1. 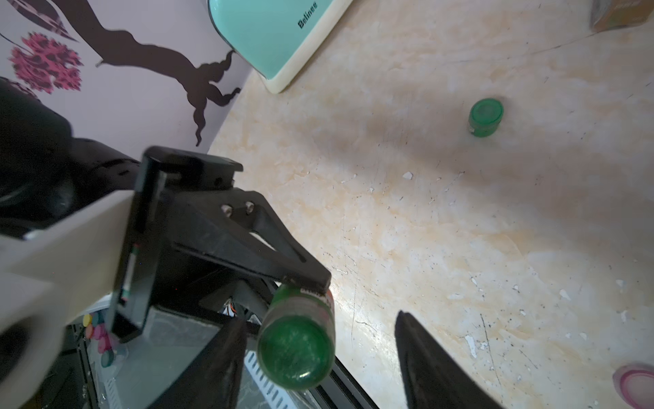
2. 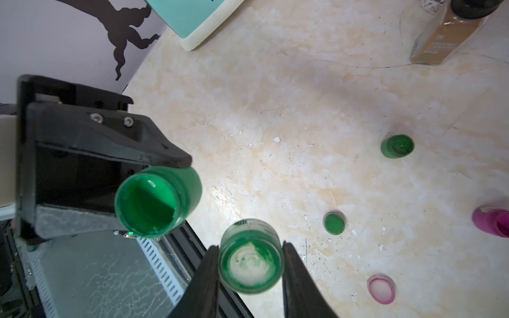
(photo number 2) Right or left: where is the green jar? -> left
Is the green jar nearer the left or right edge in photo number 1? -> right
